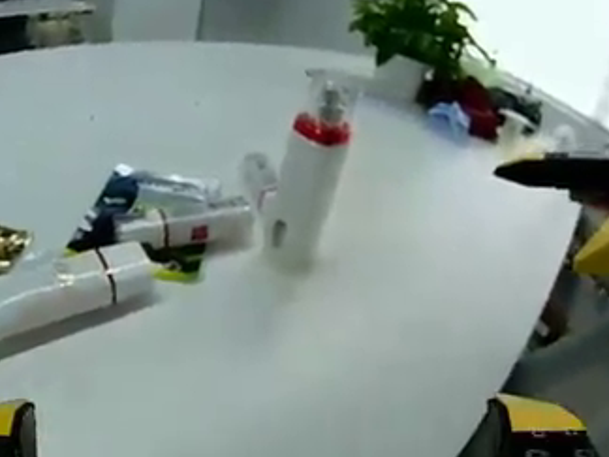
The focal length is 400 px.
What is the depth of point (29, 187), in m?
0.38
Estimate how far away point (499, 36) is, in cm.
170.8
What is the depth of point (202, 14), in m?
3.30
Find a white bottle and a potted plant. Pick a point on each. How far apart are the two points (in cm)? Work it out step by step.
White bottle: pixel (316, 149), depth: about 28.4 cm
Potted plant: pixel (418, 34), depth: about 83.5 cm
Difference in the image plane: about 57.5 cm
Depth difference = 83.5 - 28.4 = 55.1 cm
Straight-line distance = sqrt(difference in the image plane^2 + depth difference^2) = sqrt(57.5^2 + 55.1^2) = 79.6 cm
